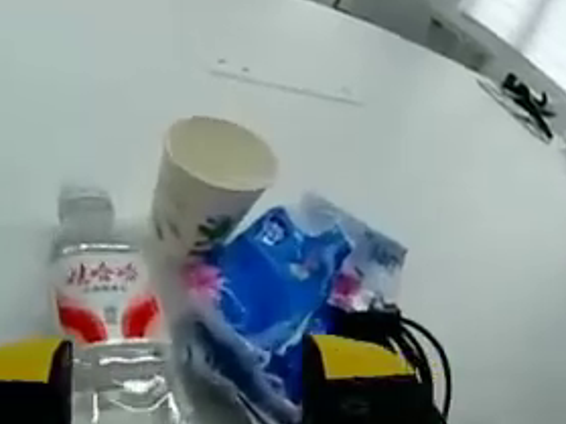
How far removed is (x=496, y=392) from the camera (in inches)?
13.13

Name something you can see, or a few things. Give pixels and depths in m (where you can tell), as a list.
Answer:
- blue packet [285,289]: 0.262 m
- water bottle [112,360]

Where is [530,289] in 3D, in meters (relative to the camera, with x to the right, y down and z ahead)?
(0.337, 0.111, 0.502)

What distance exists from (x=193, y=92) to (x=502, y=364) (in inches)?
17.15

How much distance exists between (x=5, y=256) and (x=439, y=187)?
53.0 centimetres

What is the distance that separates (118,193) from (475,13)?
3.10 metres

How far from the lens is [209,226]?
0.25 metres

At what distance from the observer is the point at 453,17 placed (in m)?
2.76

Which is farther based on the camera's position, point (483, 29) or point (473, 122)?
point (483, 29)

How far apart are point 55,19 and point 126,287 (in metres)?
0.43

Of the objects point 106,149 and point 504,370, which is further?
point 504,370

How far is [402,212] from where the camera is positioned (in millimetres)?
476

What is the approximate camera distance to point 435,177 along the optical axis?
59.5cm

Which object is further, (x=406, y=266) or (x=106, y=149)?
(x=406, y=266)

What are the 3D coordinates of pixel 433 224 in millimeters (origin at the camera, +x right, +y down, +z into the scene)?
(180, 18, 491)

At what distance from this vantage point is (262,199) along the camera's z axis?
0.37m

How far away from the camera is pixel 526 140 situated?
120.1 centimetres

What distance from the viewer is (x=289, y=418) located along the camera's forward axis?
21.4cm
